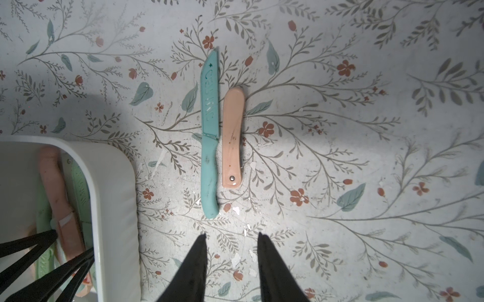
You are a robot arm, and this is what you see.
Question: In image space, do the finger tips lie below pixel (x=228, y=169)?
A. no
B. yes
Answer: B

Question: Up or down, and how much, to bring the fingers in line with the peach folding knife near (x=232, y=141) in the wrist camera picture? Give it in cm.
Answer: 1.4 centimeters up

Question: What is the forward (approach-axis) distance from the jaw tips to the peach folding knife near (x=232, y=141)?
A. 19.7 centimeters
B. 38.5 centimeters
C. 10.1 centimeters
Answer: C

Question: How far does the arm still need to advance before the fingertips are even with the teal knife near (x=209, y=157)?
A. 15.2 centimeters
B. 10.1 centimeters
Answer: B

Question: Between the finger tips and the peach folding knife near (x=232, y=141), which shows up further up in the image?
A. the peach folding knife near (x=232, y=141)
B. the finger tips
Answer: A

